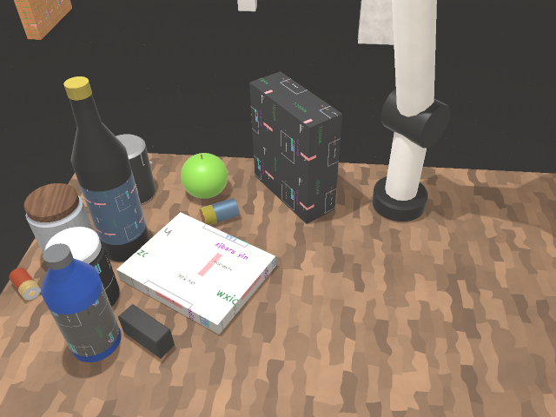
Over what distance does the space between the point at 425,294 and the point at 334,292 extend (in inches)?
5.41

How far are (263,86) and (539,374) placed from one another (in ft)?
1.924

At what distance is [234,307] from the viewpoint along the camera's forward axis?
0.750 meters

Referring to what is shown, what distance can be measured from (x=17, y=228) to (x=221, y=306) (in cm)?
134.8

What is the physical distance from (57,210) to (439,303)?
0.575 meters

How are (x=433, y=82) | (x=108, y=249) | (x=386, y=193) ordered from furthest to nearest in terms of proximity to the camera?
(x=386, y=193), (x=108, y=249), (x=433, y=82)

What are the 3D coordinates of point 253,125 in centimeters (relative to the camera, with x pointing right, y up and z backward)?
(-4.3, 14.6, -91.6)

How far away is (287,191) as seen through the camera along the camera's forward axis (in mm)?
911

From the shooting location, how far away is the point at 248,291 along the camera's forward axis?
0.772 meters

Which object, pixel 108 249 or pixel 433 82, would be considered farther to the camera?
pixel 108 249

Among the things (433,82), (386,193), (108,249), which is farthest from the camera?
(386,193)

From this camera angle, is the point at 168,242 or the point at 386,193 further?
the point at 386,193

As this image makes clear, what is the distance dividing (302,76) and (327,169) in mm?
1822

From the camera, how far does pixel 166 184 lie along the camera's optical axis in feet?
3.230

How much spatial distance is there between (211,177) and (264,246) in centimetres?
15.4

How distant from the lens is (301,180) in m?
0.851

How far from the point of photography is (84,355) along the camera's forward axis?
2.300 ft

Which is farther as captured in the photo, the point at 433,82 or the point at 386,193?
the point at 386,193

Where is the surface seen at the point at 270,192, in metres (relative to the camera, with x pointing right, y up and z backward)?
(-0.013, 0.030, -0.964)

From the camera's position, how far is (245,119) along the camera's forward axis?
229.8 centimetres

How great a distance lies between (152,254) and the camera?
822mm

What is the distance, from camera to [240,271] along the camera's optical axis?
2.601ft

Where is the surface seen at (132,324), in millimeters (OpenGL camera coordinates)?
(-196, -157, -708)
